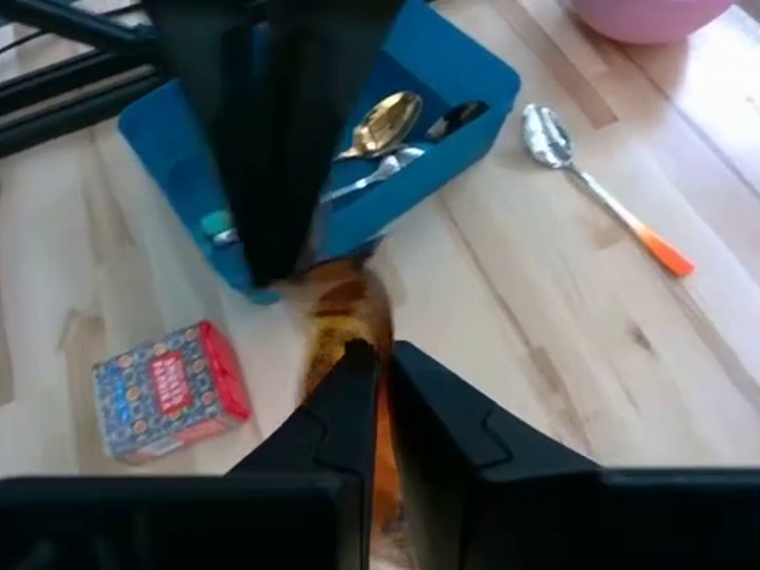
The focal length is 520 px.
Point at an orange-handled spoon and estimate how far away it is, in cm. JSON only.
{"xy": [547, 140], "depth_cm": 39.6}
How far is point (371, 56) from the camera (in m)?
0.097
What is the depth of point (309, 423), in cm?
7.1
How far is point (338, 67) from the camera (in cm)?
9.6
